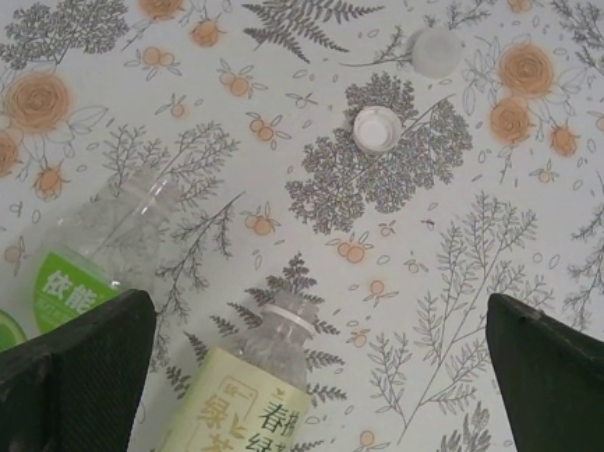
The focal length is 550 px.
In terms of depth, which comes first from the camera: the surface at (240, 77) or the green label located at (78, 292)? the green label located at (78, 292)
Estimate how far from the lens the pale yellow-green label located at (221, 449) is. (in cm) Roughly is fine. roughly 26 cm
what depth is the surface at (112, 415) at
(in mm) roughly 121 mm
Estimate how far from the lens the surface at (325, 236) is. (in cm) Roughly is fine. roughly 34 cm
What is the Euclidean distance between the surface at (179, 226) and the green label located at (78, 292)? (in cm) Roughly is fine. roughly 8 cm
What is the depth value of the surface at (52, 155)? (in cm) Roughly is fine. roughly 34 cm
